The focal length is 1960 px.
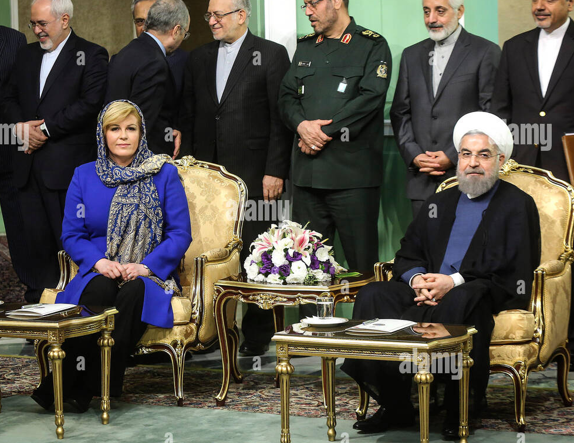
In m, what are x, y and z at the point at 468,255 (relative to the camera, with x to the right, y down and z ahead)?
(0.79, 0.15, 8.57)

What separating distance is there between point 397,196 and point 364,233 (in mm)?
1140

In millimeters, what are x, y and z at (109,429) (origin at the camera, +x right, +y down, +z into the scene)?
(-763, 895, 8396)

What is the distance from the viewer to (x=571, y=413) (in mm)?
8685

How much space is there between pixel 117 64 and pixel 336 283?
2620mm

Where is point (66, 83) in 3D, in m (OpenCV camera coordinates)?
(-1.32, -0.83, 11.72)

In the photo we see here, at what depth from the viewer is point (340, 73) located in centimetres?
1089

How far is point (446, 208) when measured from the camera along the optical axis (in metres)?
8.93

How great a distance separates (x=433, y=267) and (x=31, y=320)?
1861mm

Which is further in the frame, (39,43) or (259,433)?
(39,43)

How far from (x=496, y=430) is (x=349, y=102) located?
3076 mm

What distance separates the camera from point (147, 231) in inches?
383

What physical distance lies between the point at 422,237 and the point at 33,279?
166 inches

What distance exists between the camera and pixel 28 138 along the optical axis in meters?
11.7

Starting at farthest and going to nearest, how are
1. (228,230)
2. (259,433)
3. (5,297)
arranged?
(5,297)
(228,230)
(259,433)

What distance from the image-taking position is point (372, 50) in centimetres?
1092

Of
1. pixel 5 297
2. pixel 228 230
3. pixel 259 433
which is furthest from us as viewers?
pixel 5 297

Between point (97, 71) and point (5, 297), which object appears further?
point (5, 297)

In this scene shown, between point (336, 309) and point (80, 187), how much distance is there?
269cm

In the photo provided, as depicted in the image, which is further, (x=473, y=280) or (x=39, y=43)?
(x=39, y=43)

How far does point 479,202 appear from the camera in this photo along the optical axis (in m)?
8.78

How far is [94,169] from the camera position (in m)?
9.94

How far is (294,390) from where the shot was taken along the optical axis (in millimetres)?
9862
